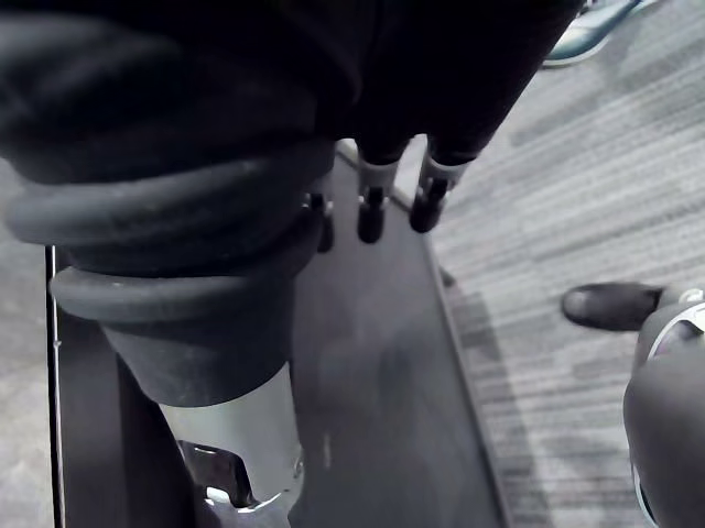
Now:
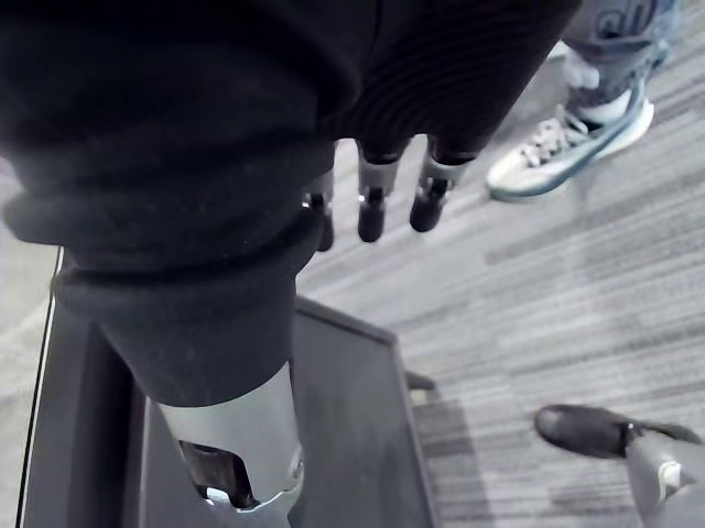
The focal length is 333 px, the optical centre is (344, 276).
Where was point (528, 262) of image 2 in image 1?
[558, 138]
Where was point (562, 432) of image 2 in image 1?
[590, 310]
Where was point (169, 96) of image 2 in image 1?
on the gripper
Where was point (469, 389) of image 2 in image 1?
[492, 281]
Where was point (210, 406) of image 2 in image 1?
on the gripper
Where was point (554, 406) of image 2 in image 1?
[582, 286]
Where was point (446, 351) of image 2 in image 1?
[466, 245]
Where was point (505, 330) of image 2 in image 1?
[530, 216]
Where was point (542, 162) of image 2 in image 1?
[583, 12]
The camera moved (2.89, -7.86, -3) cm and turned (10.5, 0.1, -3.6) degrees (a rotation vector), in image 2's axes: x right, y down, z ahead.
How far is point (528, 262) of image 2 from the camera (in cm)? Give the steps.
Same point in image 1: (558, 138)
Lens distortion: small
Corrected for the turn = (558, 138) rotated by (-10.5, -0.1, 3.6) degrees = (552, 218)
Disparity in y = 218 - 262 = -44 px
Pixels from centre = 218 - 276 = -58 px
Depth = (focal length · move down - pixels from centre · move ahead) / disparity = (333 · (-7.86) - (-58) · (-3)) / (-44) = (-2617.38 - 174) / (-44) = -2791.38 / (-44) = 63.4 cm
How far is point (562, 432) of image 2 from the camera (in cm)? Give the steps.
Same point in image 1: (590, 310)
Lens distortion: small
Corrected for the turn = (590, 310) rotated by (-10.5, -0.1, 3.6) degrees = (595, 390)
Disparity in y = 390 - 432 = -42 px
Pixels from centre = 390 - 276 = 114 px
Depth = (focal length · move down - pixels from centre · move ahead) / disparity = (333 · (-7.86) - 114 · (-3)) / (-42) = (-2617.38 - (-342)) / (-42) = -2275.38 / (-42) = 54.2 cm
